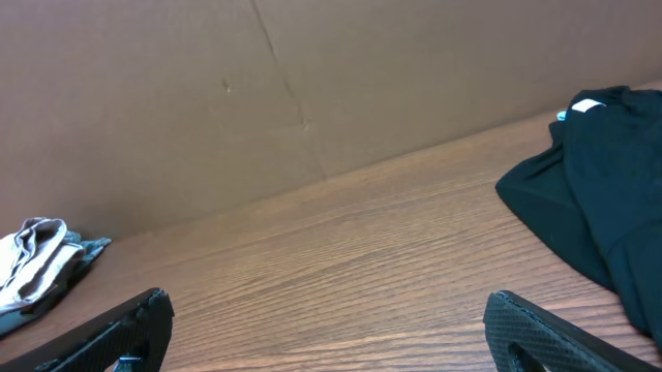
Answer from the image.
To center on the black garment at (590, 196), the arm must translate right.
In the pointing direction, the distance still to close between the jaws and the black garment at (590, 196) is 22 centimetres.
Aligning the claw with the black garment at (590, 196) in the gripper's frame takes 25 centimetres right and 7 centimetres down.
